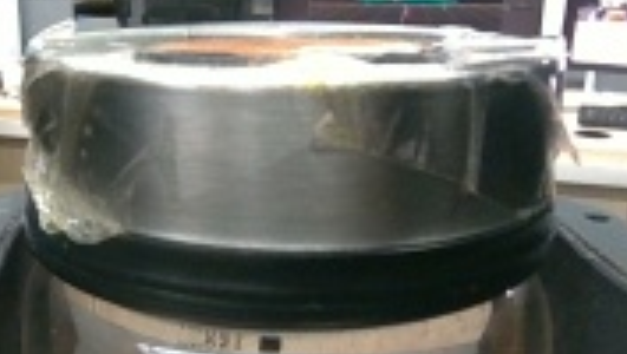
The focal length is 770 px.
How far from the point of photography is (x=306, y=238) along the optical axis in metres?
0.064

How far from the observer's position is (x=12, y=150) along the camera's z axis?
160.4 cm

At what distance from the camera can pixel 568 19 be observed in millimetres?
1876

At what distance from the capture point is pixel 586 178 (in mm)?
1361

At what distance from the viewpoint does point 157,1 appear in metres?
2.851

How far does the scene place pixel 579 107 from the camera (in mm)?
1690

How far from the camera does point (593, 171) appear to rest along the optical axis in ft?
4.449
